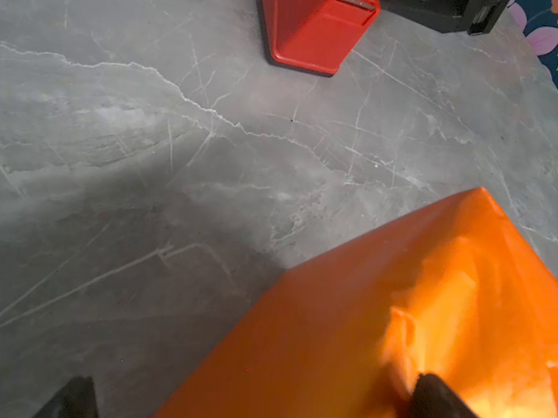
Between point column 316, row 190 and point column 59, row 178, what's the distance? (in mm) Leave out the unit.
158
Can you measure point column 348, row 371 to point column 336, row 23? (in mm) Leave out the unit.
222
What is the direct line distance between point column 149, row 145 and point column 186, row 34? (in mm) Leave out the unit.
84
